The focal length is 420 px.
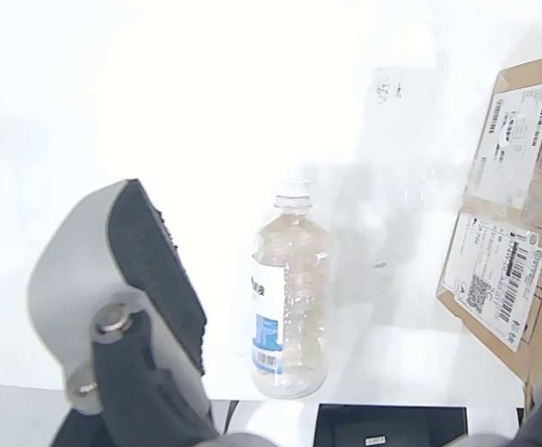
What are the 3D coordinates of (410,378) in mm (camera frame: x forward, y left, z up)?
(428, -144, -164)

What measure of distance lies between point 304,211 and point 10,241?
0.801 ft

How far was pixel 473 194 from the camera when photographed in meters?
0.370

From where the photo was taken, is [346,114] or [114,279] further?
[346,114]

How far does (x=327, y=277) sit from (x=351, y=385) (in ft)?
0.391

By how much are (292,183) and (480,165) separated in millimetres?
177

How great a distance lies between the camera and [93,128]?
1.228ft

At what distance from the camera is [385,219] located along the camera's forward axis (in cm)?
39.3

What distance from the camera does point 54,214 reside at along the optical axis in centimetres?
38.9

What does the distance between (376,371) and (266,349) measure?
138 mm

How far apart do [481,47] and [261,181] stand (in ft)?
0.809

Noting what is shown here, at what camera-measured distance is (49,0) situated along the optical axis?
353mm

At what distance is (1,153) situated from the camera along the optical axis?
1.239ft

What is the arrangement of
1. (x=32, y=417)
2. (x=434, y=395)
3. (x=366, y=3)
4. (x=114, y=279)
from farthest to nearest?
(x=32, y=417), (x=434, y=395), (x=366, y=3), (x=114, y=279)

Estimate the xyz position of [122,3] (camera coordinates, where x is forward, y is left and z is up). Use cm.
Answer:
(35.4, 11.9, 17.7)

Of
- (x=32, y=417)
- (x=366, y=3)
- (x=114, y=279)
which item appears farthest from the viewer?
(x=32, y=417)

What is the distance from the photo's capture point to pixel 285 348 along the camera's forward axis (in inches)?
13.90

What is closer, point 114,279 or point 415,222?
point 114,279

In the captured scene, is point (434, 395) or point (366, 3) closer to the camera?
point (366, 3)

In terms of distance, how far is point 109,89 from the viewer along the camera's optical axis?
1.206 feet

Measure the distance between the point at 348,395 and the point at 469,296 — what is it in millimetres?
173

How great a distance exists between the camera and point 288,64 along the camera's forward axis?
1.195ft

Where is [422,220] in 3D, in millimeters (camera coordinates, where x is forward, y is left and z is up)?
(393, -147, 2)
